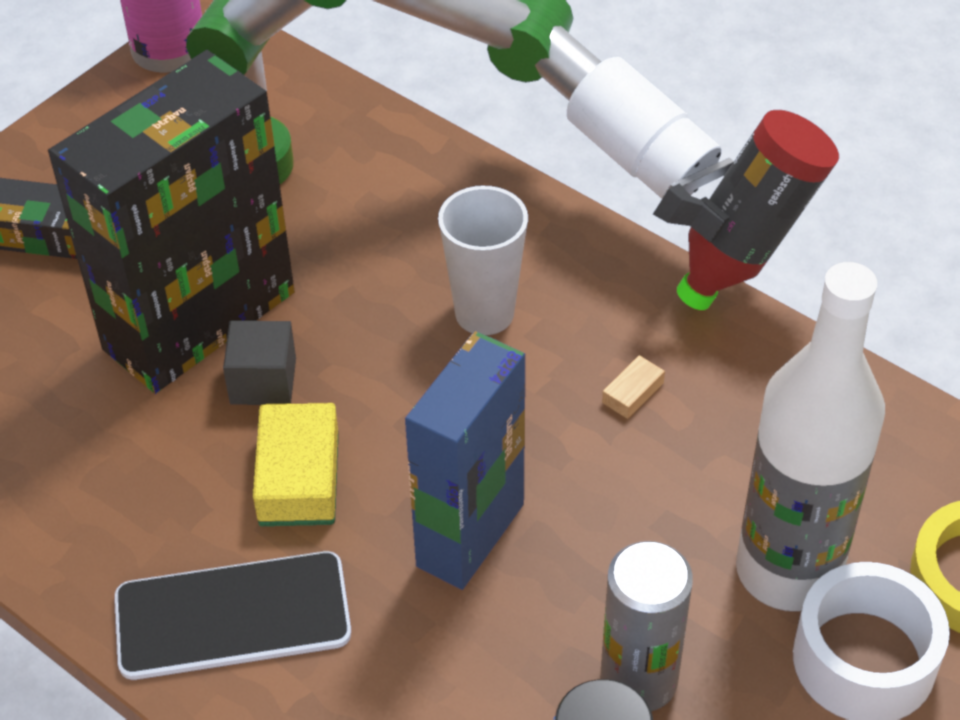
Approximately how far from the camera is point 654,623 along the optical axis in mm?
1108

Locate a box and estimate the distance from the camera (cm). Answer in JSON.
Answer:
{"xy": [176, 217], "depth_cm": 128.3}

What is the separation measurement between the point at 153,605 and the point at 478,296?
341mm

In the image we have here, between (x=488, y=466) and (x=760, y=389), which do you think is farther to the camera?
(x=760, y=389)

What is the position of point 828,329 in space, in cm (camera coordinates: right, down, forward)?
(20.7, -1.8, 105.9)

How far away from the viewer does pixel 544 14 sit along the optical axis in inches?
55.85

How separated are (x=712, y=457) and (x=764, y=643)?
16.2 centimetres

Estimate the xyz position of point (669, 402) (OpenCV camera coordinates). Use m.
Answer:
(0.146, 0.033, 1.370)

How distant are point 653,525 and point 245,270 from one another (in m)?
0.371

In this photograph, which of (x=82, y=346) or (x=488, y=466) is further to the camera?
(x=82, y=346)

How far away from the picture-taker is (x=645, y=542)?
112.8 centimetres

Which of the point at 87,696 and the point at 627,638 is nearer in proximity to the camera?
the point at 627,638

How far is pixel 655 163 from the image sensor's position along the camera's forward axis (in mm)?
1372

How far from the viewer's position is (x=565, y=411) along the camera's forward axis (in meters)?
1.365

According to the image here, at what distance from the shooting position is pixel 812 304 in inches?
103.15

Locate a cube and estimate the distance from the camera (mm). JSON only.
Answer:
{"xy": [259, 362], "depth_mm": 1339}

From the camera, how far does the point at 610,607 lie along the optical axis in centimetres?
112.4

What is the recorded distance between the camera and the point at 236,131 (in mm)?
1280

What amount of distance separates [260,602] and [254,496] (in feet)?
0.252
